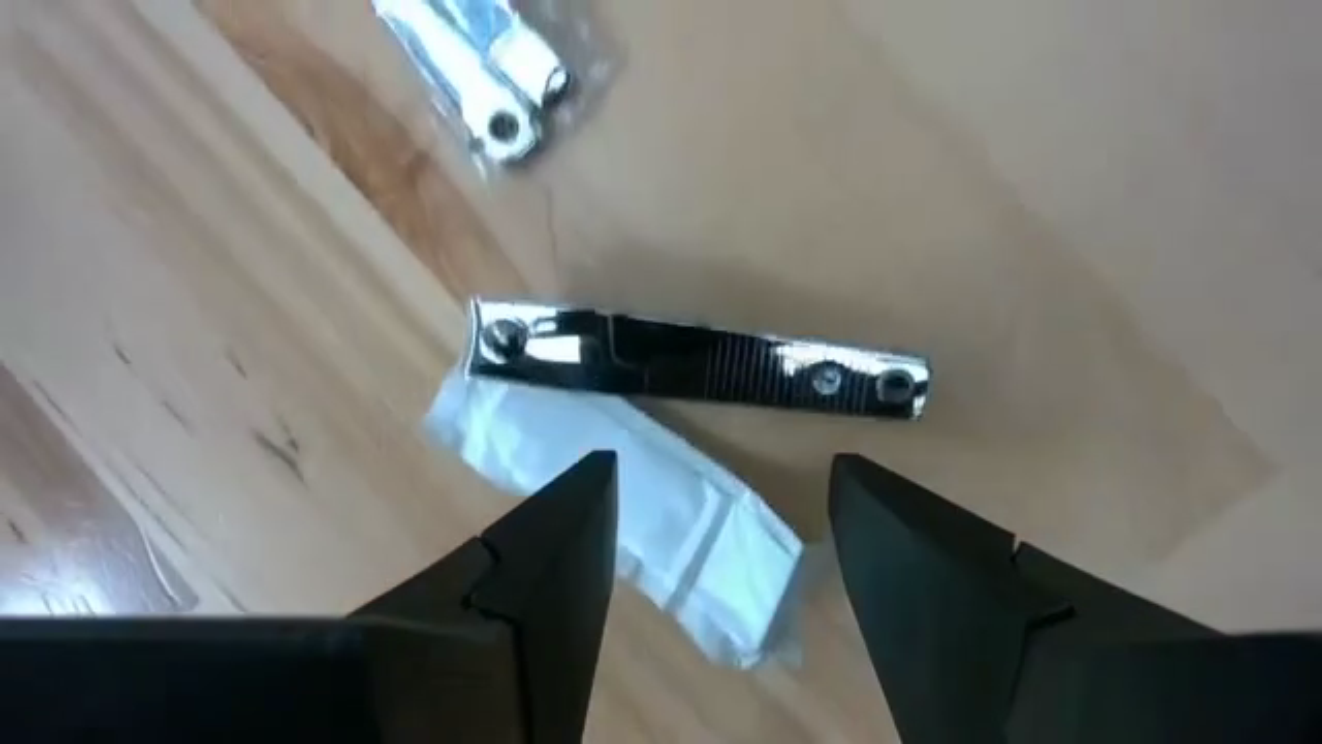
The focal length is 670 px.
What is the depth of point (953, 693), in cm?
7.1
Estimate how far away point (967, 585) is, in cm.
6.7
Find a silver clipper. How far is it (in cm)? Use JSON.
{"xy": [705, 360], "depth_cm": 11.8}
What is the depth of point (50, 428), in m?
0.148
